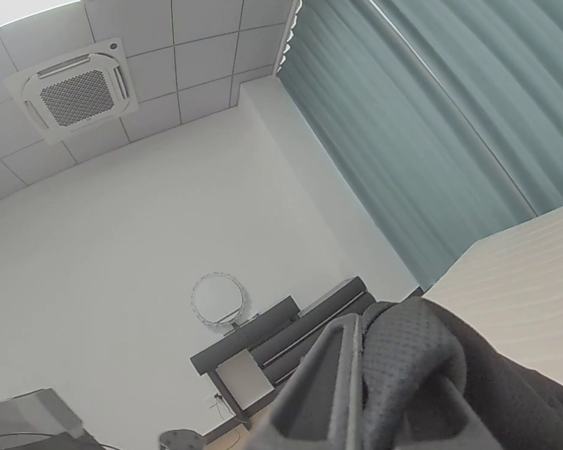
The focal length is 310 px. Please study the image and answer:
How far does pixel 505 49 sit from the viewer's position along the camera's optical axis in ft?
3.831

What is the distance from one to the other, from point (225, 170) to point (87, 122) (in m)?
1.444

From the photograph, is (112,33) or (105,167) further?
(105,167)

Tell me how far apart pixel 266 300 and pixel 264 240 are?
589mm

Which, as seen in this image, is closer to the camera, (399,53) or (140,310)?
(399,53)

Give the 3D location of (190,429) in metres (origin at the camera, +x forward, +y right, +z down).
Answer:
(2.680, -0.870, 1.834)

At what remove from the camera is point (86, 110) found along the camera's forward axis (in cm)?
250.5

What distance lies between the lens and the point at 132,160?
327.5 cm

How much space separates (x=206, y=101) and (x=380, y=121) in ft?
6.490

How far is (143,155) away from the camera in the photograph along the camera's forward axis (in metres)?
3.305

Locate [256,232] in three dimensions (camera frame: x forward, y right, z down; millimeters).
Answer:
(3269, -249, 79)

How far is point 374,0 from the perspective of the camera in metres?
1.731

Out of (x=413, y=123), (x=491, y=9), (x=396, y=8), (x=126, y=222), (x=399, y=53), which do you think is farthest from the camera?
(x=126, y=222)

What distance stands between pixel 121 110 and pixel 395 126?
2468 millimetres

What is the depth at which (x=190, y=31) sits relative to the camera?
2.277m

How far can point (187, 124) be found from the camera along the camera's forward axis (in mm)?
3472

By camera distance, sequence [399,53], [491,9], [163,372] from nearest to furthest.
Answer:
[491,9], [399,53], [163,372]

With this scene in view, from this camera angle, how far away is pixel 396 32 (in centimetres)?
172.9

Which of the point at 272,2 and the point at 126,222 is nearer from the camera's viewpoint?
the point at 272,2

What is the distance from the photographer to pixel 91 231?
3.023 m

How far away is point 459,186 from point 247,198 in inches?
83.65

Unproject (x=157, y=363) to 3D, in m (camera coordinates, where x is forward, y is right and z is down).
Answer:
(2.812, -1.141, 1.256)

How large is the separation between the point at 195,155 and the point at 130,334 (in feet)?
6.175
